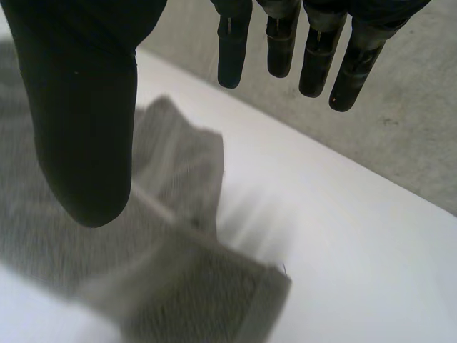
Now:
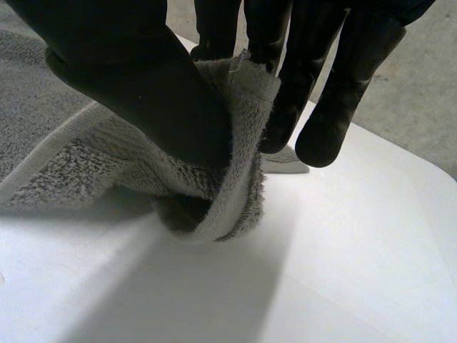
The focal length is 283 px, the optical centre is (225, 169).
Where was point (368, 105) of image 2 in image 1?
[378, 148]
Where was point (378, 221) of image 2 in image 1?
[386, 305]
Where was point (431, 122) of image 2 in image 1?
[445, 168]
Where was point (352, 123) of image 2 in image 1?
[360, 165]
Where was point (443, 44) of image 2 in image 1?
[455, 90]
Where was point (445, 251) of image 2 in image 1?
out of view
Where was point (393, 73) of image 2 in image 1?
[403, 117]
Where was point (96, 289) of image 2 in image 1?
out of view
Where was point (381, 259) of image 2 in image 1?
out of view
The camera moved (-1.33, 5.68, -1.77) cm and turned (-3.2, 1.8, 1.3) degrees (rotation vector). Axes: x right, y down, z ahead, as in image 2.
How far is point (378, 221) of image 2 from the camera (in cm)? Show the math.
In image 1: (386, 305)
Lens distortion: small
Corrected for the turn = (386, 305) rotated by (3.2, -1.8, -1.3) degrees = (373, 281)
Parallax in y = 281 - 221 = 60 px
Pixels from centre = 281 - 169 = 112 px
Depth = (focal length · move down - pixels from centre · move ahead) / parallax = (283 · 5.68 - 112 · (-1.77)) / 60 = (1607.44 - (-198.24)) / 60 = 1805.68 / 60 = 30.1 cm
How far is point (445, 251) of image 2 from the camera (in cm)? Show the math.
In image 1: out of view, so can't triangulate
Depth by eye ≈ 30.4 cm
